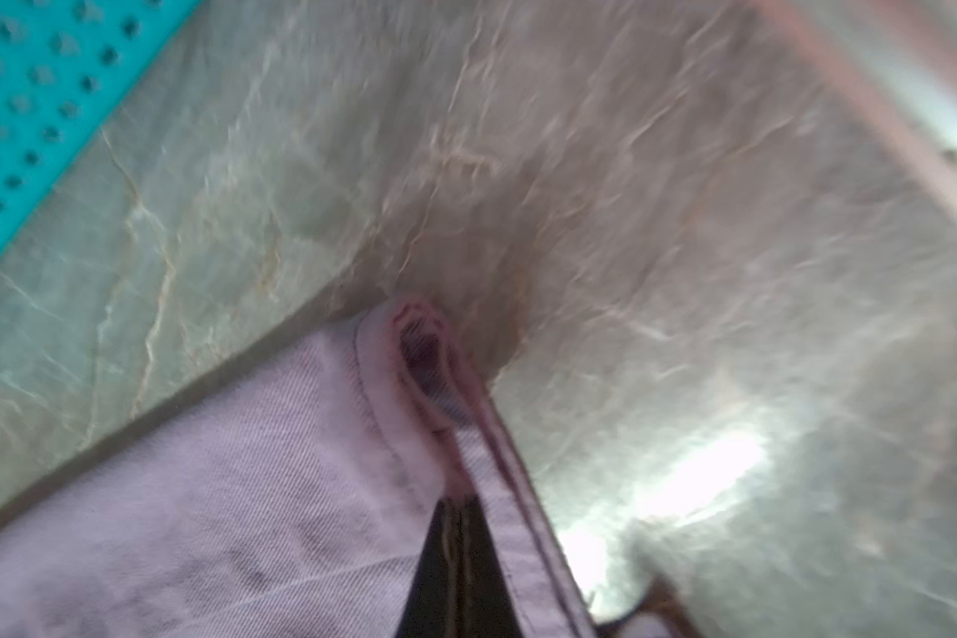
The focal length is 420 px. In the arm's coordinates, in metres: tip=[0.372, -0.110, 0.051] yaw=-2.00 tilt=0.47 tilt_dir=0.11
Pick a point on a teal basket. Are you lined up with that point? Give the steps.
Teal basket: pixel (20, 23)
Spot straight below the gripper: (474, 458)
Offset right in the picture ~ -0.102 m
Offset up in the picture ~ 0.108 m
Picture right, in the arm's axes = (cos(yaw), sin(yaw)) = (cos(-2.00), sin(-2.00)) = (-0.416, -0.909)
Picture up, in the arm's axes = (-sin(yaw), cos(yaw)) = (0.909, -0.416)
Move = offset right * picture right + offset up * picture up = -0.102 * (-0.416, -0.909) + 0.108 * (0.909, -0.416) = (0.141, 0.048) m
Target = tip + move = (0.372, -0.110) + (0.141, 0.048) = (0.513, -0.062) m
Distance to move = sqrt(0.141**2 + 0.048**2) = 0.149 m
Lined up (within 0.02 m)? 0.149 >= 0.02, so no
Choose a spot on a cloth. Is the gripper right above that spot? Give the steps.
Cloth: pixel (233, 548)
Spot straight below the gripper: (474, 458)
Offset right in the picture ~ -0.082 m
Offset up in the picture ~ -0.037 m
Picture right, in the arm's axes = (cos(yaw), sin(yaw)) = (cos(-2.00), sin(-2.00)) = (-0.416, -0.909)
Picture up, in the arm's axes = (-sin(yaw), cos(yaw)) = (0.909, -0.416)
Move = offset right * picture right + offset up * picture up = -0.082 * (-0.416, -0.909) + (-0.037) * (0.909, -0.416) = (0.000, 0.090) m
Target = tip + move = (0.372, -0.110) + (0.000, 0.090) = (0.372, -0.020) m
Distance to move = sqrt(0.000**2 + 0.090**2) = 0.090 m
Lined up (within 0.02 m)? 0.090 >= 0.02, so no
